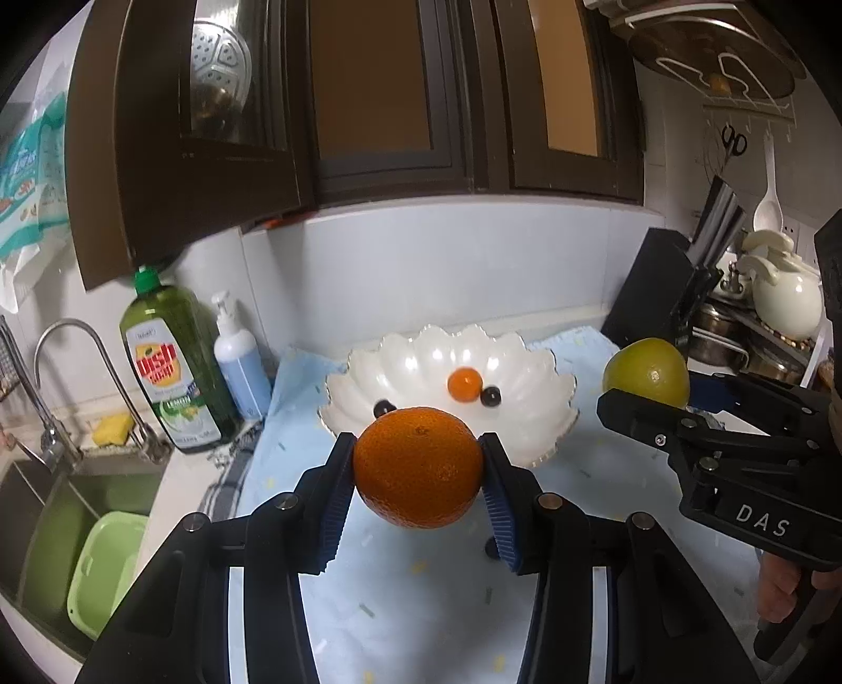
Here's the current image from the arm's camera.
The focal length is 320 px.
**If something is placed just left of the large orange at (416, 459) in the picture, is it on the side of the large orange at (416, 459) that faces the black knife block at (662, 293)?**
No

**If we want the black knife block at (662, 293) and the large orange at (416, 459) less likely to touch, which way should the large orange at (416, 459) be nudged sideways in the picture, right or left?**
Left

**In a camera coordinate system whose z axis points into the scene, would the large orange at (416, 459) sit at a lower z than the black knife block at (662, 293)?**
Yes

